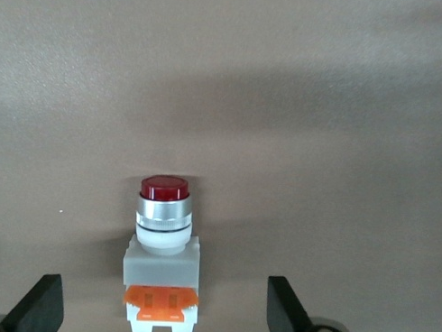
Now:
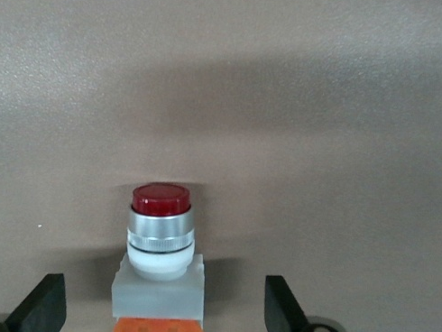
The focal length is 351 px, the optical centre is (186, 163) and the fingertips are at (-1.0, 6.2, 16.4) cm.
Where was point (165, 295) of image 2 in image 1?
[167, 267]
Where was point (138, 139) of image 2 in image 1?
[146, 138]
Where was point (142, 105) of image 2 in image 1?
[150, 110]
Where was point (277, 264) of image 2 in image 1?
[262, 246]
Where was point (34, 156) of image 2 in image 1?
[58, 152]
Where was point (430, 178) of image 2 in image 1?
[391, 174]
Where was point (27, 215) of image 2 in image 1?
[51, 201]
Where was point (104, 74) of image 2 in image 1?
[118, 84]
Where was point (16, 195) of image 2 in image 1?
[42, 184]
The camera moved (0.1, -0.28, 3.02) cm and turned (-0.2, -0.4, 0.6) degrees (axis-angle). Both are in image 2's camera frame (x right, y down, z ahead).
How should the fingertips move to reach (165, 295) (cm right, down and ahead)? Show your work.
Match in image 1: (167, 267)
Lens distortion: small
Corrected for the turn = (167, 267) rotated by (0.2, 0.4, -0.6) degrees = (171, 266)
Parallax in y = 266 − 295 = -29 px
Pixels from centre = 266 − 163 = 103 px
Depth = (focal length × move down − pixels from centre × move ahead) ÷ parallax = (351 × (-0.28) − 103 × 3.02) ÷ (-29) = (-98.28 − 311.06) ÷ (-29) = -409.34 ÷ (-29) = 14.1 cm
Right of the camera = (x − centre x) × depth ÷ focal length = (165 − 186) × 14.1 ÷ 351 = -0.8 cm
Down from the camera = (y − centre y) × depth ÷ focal length = (295 − 163) × 14.1 ÷ 351 = 5.3 cm
Offset = (right, down, depth) − fingertips = (-0.8, 5.3, 14.1) − (-1.0, 6.2, 16.4) = (0.2, -0.9, -2.3) cm
If I closed now, would that point be between the fingertips? maybe
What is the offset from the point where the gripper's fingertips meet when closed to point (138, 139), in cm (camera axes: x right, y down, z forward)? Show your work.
Match in image 1: (146, 138)
Lens distortion: small
Corrected for the turn = (146, 138) rotated by (0.2, 0.4, -0.6) degrees = (148, 137)
Parallax in x = 148 − 138 = 10 px
Pixels from centre = 148 − 186 = -38 px
Depth = (focal length × move right − pixels from centre × move ahead) ÷ parallax = (351 × 0.1 − (-38) × 3.02) ÷ 10 = (35.1 − (-114.76)) ÷ 10 = 149.86 ÷ 10 = 15.0 cm
Right of the camera = (x − centre x) × depth ÷ focal length = (138 − 186) × 15.0 ÷ 351 = -2.1 cm
Down from the camera = (y − centre y) × depth ÷ focal length = (139 − 163) × 15.0 ÷ 351 = -1.0 cm
Offset = (right, down, depth) − fingertips = (-2.1, -1.0, 15.0) − (-1.0, 6.2, 16.4) = (-1.1, -7.2, -1.4) cm
If I closed now, would that point be between the fingertips? no
